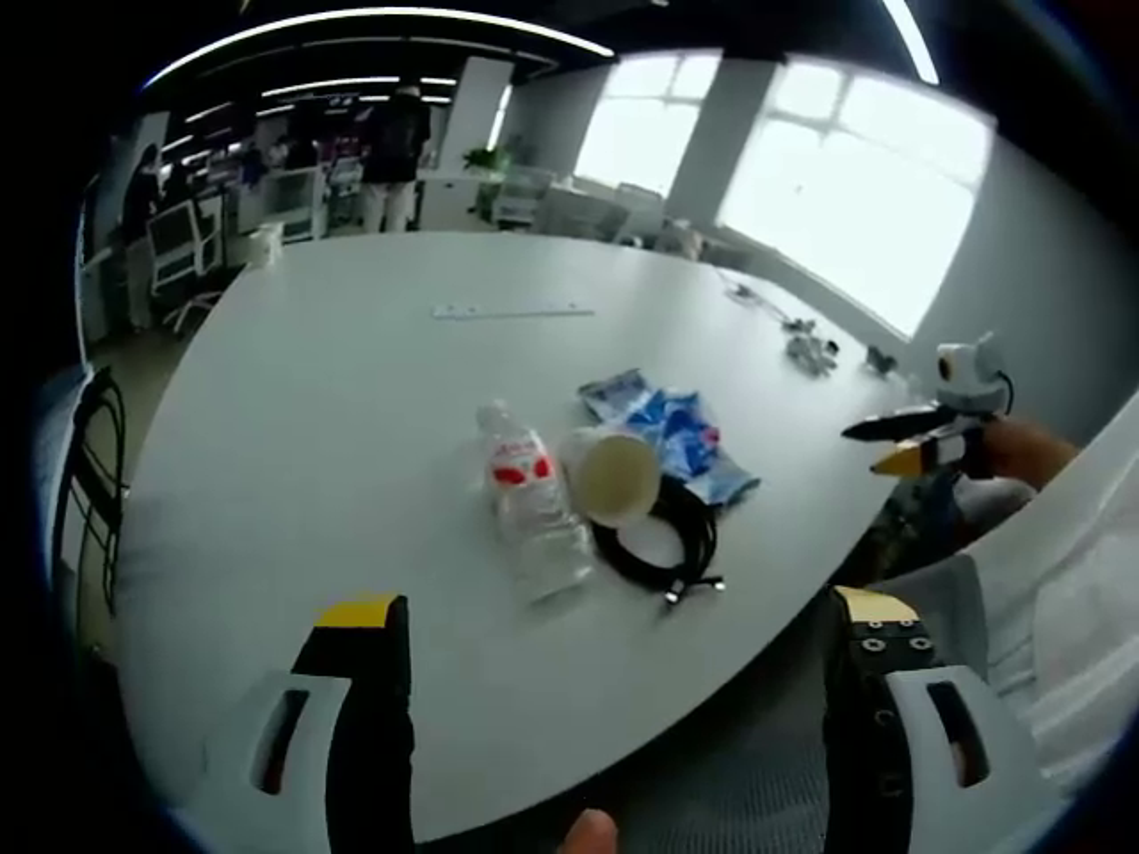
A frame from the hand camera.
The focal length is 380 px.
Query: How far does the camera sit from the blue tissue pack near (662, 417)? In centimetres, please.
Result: 38.9 centimetres
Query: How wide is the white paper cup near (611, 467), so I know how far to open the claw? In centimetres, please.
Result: 7.0 centimetres
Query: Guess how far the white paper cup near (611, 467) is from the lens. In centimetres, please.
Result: 27.2 centimetres
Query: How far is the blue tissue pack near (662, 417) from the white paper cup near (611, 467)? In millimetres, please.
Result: 137 millimetres
